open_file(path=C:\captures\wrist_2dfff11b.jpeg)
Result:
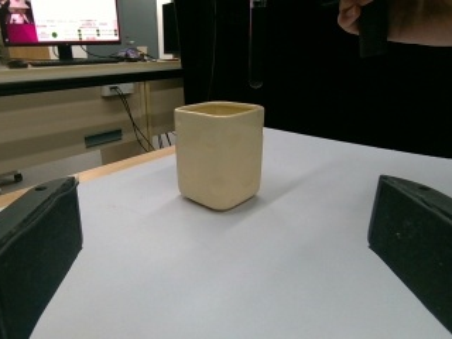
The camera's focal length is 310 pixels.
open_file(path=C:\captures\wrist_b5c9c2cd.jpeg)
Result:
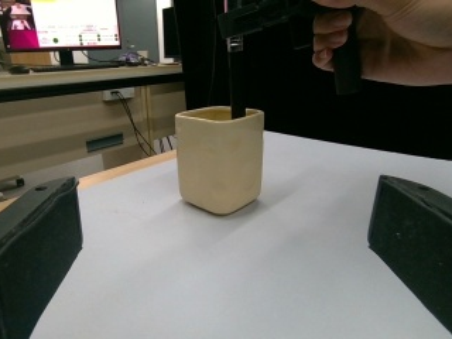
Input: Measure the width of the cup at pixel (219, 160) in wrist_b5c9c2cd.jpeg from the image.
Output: 97 mm
